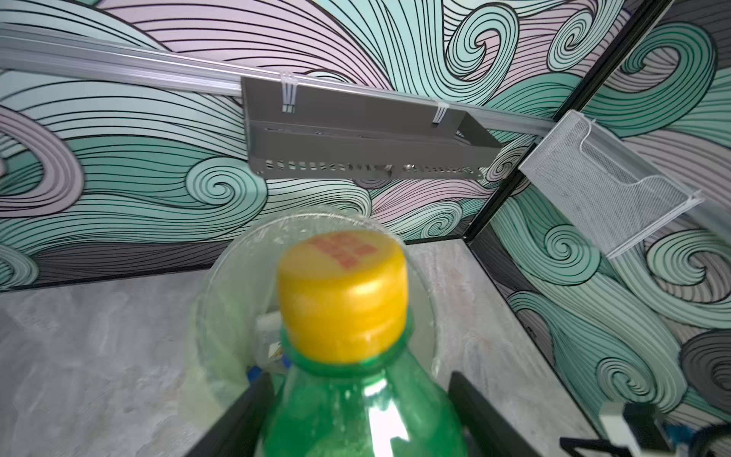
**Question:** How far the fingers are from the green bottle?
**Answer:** 2.6 cm

